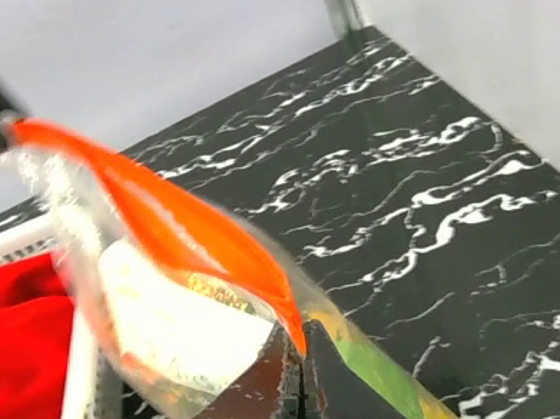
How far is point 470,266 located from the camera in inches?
15.90

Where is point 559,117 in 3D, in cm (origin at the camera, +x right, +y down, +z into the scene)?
(20.6, -6.7, 40.8)

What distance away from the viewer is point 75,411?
302 millimetres

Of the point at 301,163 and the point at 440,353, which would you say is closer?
the point at 440,353

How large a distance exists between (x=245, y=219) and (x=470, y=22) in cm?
26.2

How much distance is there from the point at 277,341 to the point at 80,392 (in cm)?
23.4

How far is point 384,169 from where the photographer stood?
0.52 metres

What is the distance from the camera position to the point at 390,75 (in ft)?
2.08

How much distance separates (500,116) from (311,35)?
35.7 centimetres

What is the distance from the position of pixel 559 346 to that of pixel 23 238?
0.41 metres

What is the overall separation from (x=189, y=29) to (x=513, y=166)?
45.7 centimetres

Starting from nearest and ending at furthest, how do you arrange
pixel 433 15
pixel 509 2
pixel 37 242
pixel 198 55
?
pixel 509 2 → pixel 37 242 → pixel 433 15 → pixel 198 55

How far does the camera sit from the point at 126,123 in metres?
0.79

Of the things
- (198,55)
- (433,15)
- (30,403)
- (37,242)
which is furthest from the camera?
(198,55)

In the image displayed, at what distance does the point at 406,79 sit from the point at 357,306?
0.30 metres

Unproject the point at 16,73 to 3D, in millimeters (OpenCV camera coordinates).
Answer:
(-322, -165, 714)

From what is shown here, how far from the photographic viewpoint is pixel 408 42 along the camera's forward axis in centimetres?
63.7

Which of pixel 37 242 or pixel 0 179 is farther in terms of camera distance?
pixel 0 179

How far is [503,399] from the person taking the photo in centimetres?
32.4

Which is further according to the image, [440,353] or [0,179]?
[0,179]

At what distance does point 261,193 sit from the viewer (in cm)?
56.2

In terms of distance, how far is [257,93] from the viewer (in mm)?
715

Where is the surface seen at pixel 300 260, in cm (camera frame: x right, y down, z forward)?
(1.7, 4.4, 47.5)
